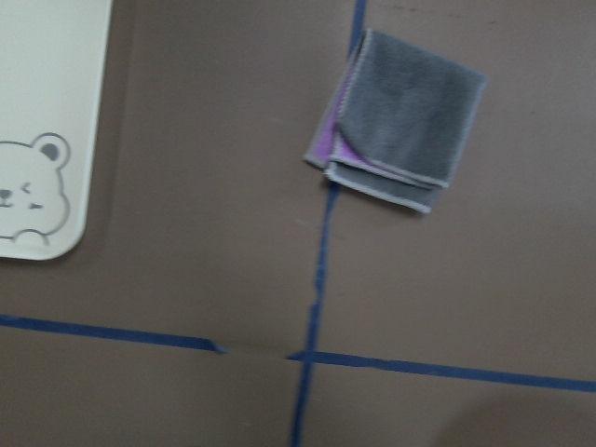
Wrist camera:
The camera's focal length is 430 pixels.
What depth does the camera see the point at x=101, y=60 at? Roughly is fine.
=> 382 mm
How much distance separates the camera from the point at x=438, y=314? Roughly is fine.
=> 388 mm
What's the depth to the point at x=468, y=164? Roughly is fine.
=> 395 mm
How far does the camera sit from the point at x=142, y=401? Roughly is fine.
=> 373 mm
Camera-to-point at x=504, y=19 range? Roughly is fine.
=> 402 mm
